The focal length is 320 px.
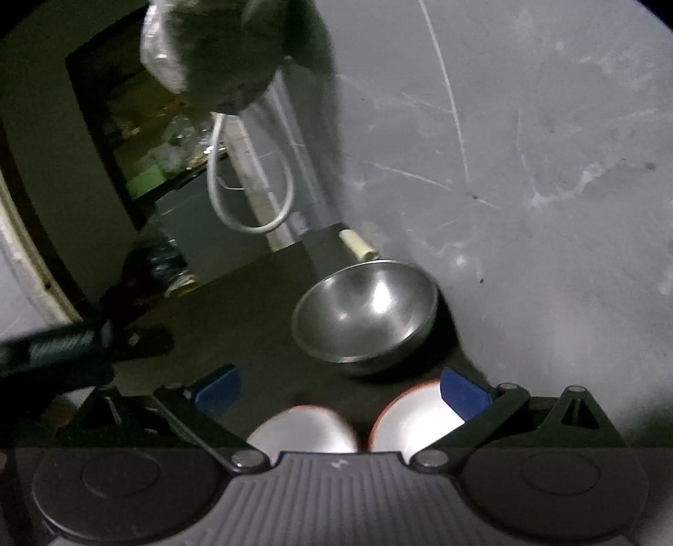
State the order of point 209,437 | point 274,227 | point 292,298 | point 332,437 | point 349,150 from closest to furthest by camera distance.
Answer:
point 209,437, point 332,437, point 349,150, point 292,298, point 274,227

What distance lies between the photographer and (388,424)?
166 millimetres

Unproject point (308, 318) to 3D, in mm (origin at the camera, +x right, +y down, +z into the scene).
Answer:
(-24, 38, 264)

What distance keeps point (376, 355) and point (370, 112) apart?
7.01 inches

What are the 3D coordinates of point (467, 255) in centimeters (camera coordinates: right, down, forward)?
(7.7, -1.1, 17.4)

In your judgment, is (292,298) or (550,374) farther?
(292,298)

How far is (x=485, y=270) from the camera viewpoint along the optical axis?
0.523 ft

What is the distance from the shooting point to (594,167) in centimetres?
6.7

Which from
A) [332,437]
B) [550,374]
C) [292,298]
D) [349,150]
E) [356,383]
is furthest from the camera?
[292,298]

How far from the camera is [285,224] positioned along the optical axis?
2.415ft

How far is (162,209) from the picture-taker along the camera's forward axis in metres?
0.962

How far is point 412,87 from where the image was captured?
14.7cm

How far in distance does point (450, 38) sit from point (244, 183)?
2.169 ft

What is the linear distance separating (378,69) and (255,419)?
28.1 cm

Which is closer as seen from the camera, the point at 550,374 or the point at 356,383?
the point at 550,374

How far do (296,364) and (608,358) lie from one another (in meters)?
0.249

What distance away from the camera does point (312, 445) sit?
0.572 feet

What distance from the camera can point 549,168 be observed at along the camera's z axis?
0.088 meters

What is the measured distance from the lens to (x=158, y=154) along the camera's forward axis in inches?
58.58

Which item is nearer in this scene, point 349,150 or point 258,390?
point 258,390

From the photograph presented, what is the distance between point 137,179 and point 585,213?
74.62 inches

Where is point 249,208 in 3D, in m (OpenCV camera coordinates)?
(-0.303, -0.226, 1.049)

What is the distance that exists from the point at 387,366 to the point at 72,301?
0.996 metres
